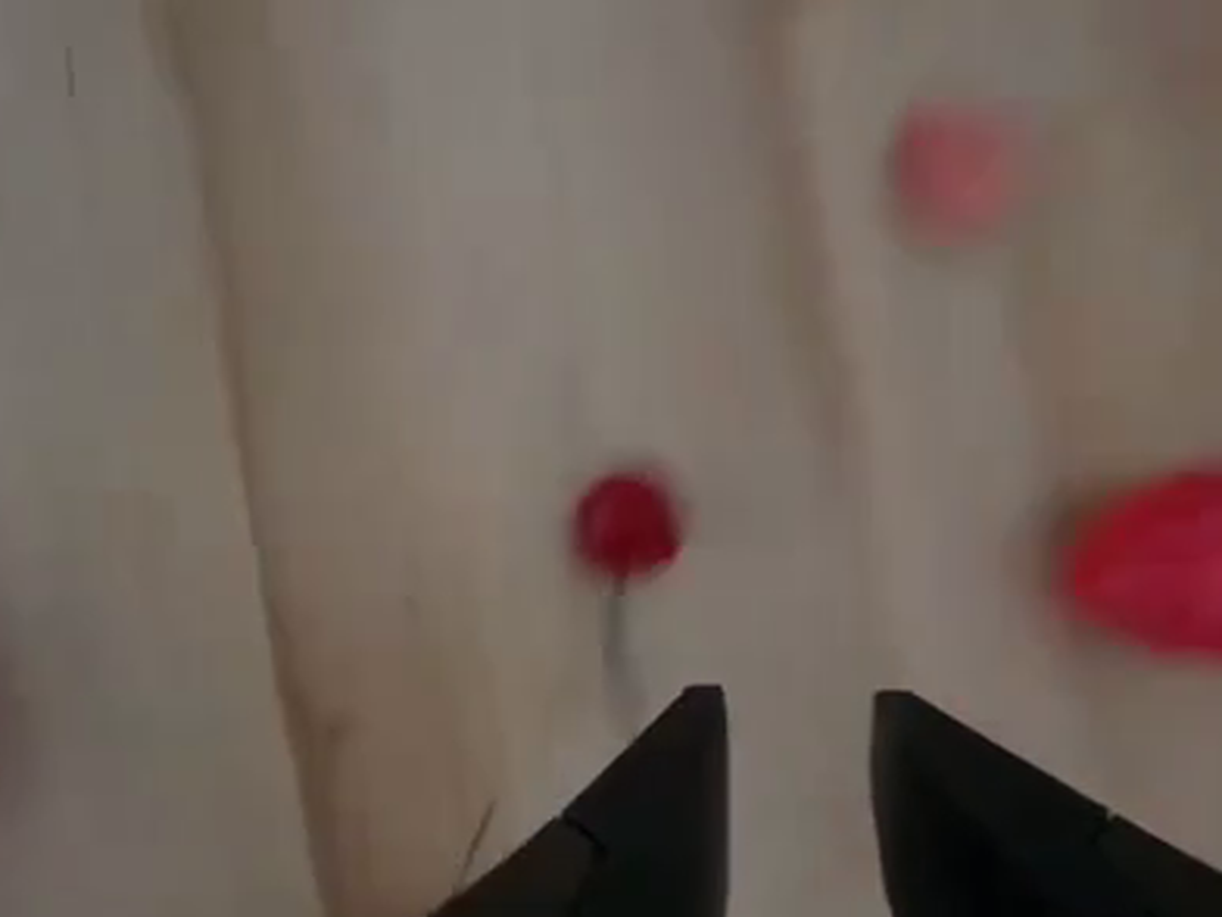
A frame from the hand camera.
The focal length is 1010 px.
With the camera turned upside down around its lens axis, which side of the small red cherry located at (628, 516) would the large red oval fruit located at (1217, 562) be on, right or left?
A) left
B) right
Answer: A) left
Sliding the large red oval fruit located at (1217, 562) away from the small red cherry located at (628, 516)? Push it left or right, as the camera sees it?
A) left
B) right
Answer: B) right
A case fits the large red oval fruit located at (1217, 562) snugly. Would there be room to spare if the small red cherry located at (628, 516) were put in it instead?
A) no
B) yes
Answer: B) yes
